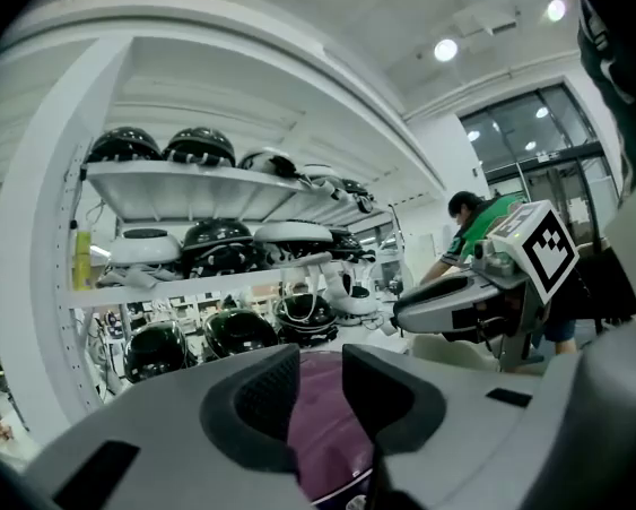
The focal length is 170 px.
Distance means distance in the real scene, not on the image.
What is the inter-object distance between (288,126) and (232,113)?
22.14 inches

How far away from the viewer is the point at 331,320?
2.824ft

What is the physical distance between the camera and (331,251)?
95.3 centimetres

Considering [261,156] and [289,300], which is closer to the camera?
[261,156]

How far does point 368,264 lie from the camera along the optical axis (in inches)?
39.68

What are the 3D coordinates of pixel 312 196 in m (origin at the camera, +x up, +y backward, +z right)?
(0.334, -0.942, -0.032)

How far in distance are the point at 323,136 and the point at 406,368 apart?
2183 millimetres

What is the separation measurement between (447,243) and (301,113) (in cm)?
388.4

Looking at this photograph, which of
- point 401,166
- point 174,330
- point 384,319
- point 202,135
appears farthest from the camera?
point 401,166

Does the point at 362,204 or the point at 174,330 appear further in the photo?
the point at 362,204

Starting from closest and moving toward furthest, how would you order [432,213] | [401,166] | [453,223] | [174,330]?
[174,330] → [401,166] → [453,223] → [432,213]

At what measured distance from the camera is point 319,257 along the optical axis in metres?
0.74

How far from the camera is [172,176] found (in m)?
0.47

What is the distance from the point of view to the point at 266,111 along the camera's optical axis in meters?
1.27

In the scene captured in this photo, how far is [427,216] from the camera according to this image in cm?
380.5

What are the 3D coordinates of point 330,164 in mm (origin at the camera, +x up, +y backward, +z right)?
(1311, -2315, 179)

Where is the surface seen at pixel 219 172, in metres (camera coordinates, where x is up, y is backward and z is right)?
(0.313, -0.559, -0.369)

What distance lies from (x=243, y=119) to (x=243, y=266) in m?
1.53

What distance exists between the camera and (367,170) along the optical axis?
257.8 cm

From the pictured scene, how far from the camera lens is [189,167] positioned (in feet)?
1.60

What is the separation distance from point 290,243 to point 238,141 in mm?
1579

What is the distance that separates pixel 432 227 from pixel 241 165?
4316 millimetres

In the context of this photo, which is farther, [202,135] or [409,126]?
[409,126]
